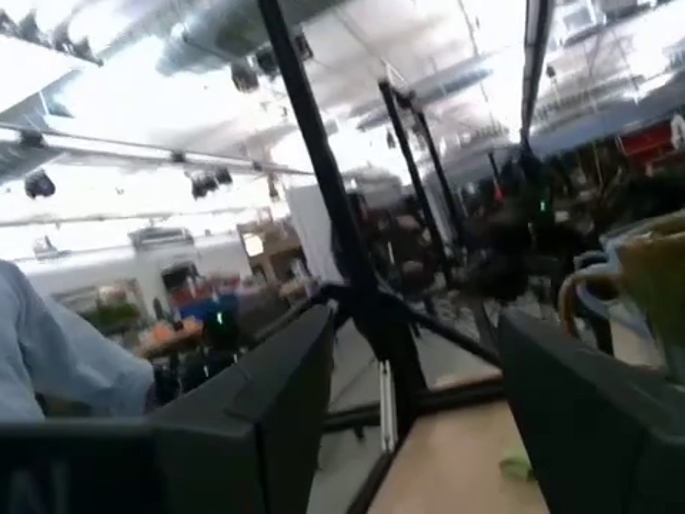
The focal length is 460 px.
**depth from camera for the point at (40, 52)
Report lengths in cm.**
317.2 cm

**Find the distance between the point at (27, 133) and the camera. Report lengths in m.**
4.022 m

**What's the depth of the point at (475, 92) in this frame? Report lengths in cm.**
496.8 cm

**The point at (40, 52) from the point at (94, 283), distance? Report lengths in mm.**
2259 mm

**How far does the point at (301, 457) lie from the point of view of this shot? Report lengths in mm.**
91 mm

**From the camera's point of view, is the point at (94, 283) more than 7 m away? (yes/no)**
no

